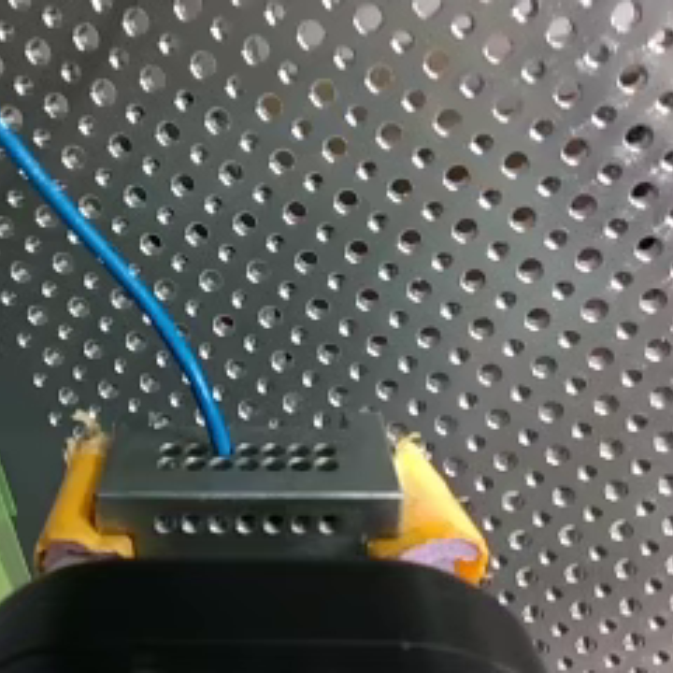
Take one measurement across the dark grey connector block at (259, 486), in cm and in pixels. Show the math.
Actual span ≈ 3.9 cm
Endpoints: (99, 486), (399, 486)
Span in pixels = 399 − 99 = 300 px
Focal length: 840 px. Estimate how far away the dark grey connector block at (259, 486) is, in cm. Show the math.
Distance from the camera = focal length × actual span ÷ span in pixels = 840 × 3.9 ÷ 300 = 10.9 cm
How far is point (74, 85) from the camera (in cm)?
32.0
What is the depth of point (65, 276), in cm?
35.5
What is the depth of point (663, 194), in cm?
29.5
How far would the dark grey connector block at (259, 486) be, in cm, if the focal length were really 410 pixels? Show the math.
Distance from the camera = focal length × actual span ÷ span in pixels = 410 × 3.9 ÷ 300 = 5.3 cm
